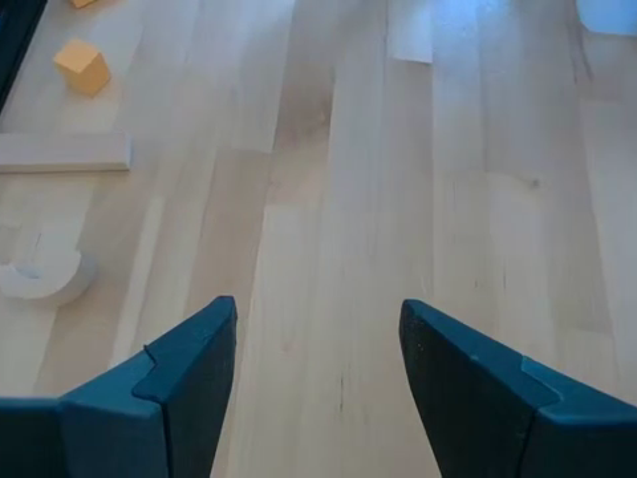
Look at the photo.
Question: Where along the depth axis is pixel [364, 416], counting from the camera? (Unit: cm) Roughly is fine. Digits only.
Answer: 30

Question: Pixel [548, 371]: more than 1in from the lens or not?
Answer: yes

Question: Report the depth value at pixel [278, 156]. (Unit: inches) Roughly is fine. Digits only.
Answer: 15

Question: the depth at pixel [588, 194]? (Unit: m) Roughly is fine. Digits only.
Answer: 0.40

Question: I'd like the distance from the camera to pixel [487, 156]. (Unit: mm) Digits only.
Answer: 403

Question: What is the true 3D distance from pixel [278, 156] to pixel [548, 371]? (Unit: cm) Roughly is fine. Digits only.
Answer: 33

